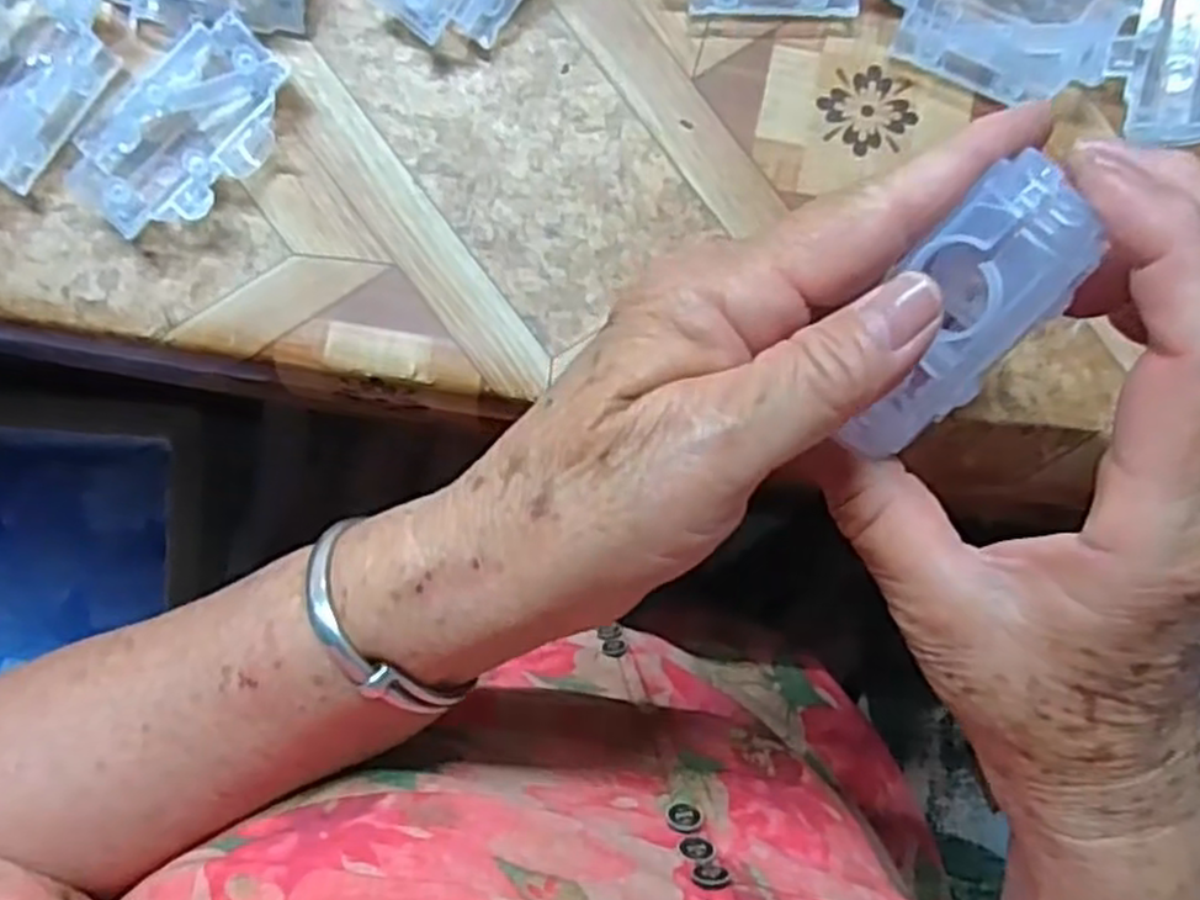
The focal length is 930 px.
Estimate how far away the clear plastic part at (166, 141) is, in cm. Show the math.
Edge pixels: (94, 212), (273, 55)
Physical size ≈ 7.1 cm
Size in the image = √((273 - 94)² + (212 - 55)²) = 238 px
Distance from the camera = focal length · physical size / size in the image = 930 · 7.1 / 238 = 27.7 cm
